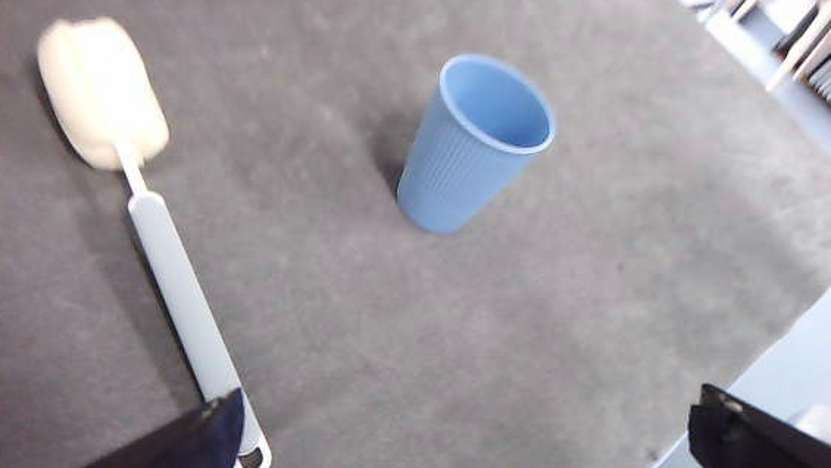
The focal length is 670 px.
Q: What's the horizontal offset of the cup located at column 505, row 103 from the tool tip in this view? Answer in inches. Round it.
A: right by 1 inch
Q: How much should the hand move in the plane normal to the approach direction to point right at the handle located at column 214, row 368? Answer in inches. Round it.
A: left by 5 inches, then down by 4 inches
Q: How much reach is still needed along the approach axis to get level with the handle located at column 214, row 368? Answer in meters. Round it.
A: 0.18 meters
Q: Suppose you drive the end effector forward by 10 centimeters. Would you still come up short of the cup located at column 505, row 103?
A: yes
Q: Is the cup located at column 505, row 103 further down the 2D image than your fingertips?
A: no
